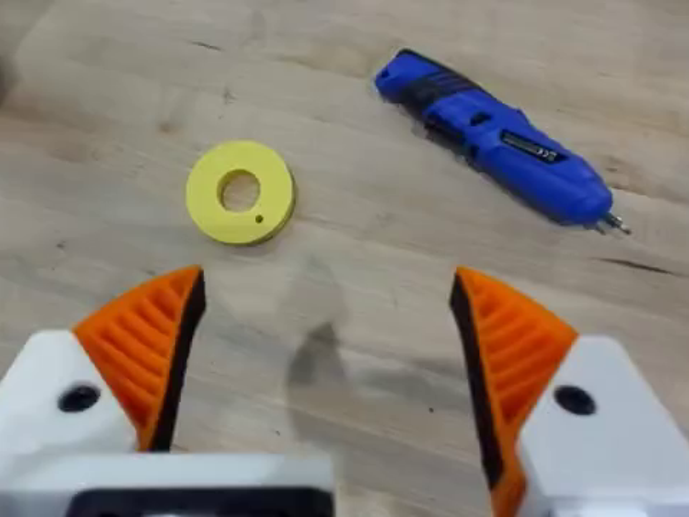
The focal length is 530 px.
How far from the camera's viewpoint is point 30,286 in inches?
17.02

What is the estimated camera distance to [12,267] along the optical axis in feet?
1.43

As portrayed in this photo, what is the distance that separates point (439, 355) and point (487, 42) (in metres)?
0.27

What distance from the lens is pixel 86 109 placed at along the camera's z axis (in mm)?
460

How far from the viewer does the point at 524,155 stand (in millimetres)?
399

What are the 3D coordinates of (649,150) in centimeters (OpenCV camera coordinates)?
(24.8, -8.9, 44.3)

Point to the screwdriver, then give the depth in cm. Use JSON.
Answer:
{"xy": [494, 137], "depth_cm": 40.5}

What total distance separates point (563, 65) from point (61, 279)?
465 millimetres

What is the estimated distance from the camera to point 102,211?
443 mm

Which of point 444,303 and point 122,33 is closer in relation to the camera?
point 444,303

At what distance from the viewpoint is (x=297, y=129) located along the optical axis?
1.484 ft

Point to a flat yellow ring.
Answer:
(238, 190)

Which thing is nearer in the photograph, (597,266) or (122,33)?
(597,266)

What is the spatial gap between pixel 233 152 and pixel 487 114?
0.672 ft

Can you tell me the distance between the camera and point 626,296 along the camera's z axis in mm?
422

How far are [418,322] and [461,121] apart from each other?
16.1cm

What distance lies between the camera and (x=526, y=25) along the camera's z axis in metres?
0.47

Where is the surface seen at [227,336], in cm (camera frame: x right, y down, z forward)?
(-9.5, 6.4, 42.2)
